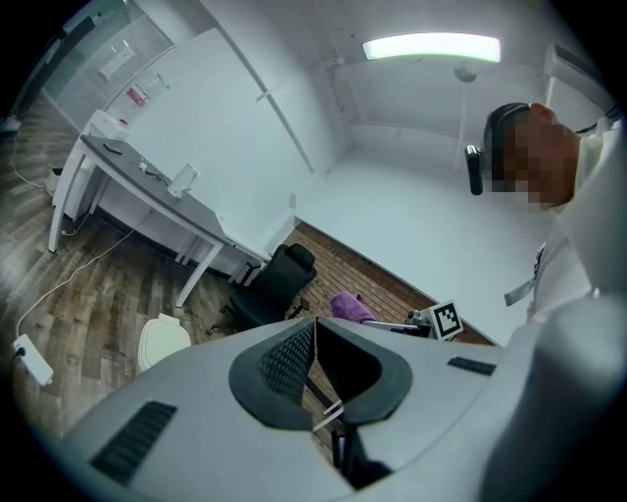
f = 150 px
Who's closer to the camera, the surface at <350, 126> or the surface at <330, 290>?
The surface at <330, 290>.

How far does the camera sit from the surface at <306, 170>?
2.02 m.

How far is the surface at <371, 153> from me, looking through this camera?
2.07 m.

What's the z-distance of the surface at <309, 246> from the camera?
1.96 m.

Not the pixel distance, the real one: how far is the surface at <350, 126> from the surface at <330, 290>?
2.52 m.

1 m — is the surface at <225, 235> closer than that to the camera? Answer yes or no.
No.

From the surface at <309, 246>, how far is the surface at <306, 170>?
1.11 m.

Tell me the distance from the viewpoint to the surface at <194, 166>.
1.12 m.

